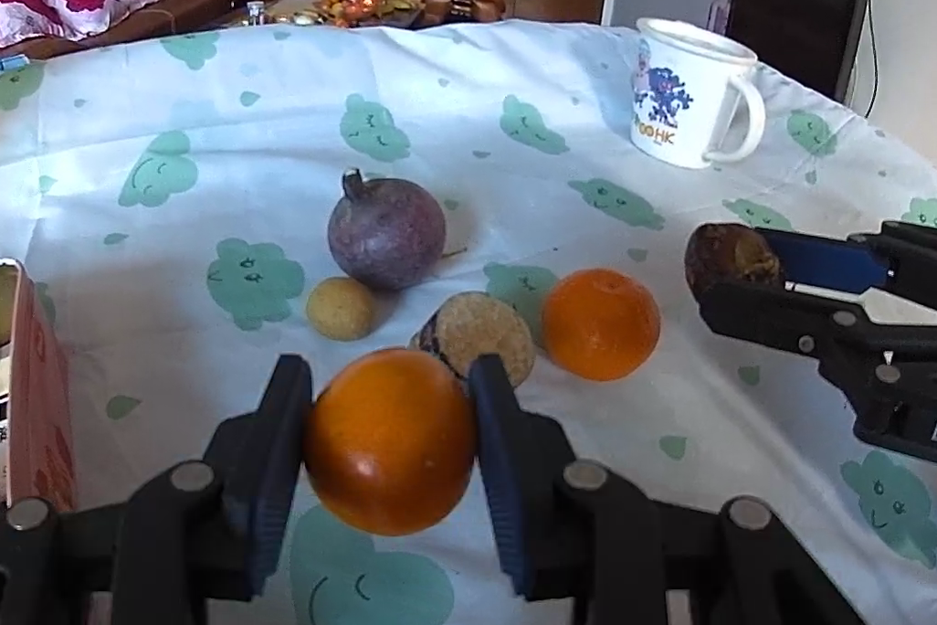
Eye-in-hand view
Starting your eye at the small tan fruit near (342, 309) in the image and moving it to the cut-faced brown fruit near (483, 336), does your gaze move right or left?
Right.

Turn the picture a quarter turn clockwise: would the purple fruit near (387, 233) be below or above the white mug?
Above.

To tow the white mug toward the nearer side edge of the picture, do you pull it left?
No.

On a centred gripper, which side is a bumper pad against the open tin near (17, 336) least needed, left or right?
Right.

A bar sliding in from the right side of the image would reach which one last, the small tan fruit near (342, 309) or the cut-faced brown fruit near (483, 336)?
The small tan fruit.

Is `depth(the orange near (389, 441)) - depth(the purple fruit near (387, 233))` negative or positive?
Negative.

